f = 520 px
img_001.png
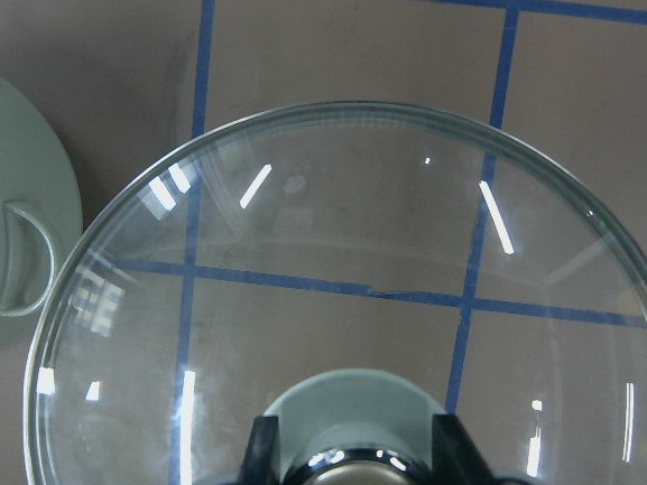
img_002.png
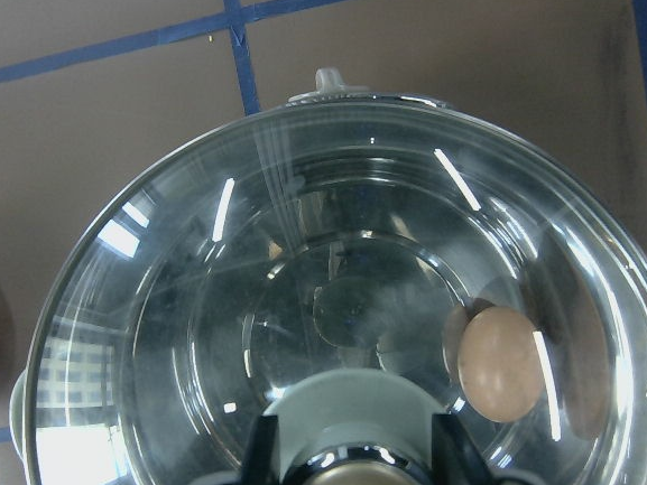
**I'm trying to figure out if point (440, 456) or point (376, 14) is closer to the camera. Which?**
Closer: point (440, 456)

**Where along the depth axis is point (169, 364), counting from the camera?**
It's 25.3 cm away.

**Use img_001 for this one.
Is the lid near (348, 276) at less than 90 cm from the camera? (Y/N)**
Y.

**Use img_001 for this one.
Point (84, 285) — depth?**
Depth: 19.4 cm.

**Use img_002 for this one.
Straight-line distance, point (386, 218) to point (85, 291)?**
Straight line: 15.1 cm.

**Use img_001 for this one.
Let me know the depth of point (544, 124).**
It's about 41.2 cm away.

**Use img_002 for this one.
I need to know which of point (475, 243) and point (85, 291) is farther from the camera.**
My answer is point (475, 243).

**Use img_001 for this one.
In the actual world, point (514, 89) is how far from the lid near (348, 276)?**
Just about 19.7 cm.

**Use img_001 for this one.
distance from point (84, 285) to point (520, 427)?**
~39.0 cm

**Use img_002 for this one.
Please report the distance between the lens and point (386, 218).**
Estimated at 27.7 cm.

